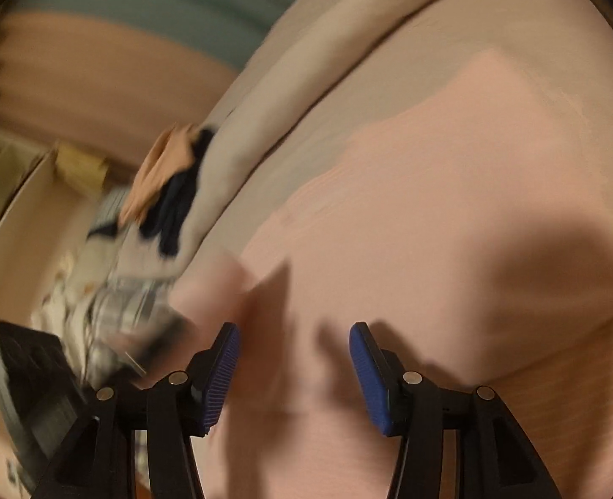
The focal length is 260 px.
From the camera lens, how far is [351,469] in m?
0.085

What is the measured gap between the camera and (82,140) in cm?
85.0

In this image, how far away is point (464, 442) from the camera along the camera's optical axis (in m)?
0.053

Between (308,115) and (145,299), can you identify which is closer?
(308,115)

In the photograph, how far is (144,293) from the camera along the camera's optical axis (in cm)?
65.3

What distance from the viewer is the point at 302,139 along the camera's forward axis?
0.280m

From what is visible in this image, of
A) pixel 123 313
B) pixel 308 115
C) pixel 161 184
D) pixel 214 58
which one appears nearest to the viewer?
pixel 308 115

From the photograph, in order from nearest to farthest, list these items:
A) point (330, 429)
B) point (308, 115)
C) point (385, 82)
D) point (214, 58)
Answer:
1. point (330, 429)
2. point (385, 82)
3. point (308, 115)
4. point (214, 58)

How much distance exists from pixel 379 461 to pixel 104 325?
0.779 metres

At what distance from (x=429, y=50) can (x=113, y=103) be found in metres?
1.266

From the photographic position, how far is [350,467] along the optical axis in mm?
86

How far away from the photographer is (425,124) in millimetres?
128

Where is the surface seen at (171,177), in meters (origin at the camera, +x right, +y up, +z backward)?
(-0.258, 0.140, -0.448)

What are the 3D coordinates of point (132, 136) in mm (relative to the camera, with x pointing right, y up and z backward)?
(-824, 552, -972)

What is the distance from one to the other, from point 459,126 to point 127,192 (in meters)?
1.295

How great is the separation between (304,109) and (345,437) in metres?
0.341

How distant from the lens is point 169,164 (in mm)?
437

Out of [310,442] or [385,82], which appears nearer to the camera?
[310,442]

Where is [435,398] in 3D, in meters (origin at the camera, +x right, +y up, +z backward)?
(0.042, -0.046, -0.066)

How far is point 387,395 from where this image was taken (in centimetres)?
7.2

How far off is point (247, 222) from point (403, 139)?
0.232 meters

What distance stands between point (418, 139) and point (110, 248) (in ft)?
3.673

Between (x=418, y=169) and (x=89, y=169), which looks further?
(x=89, y=169)
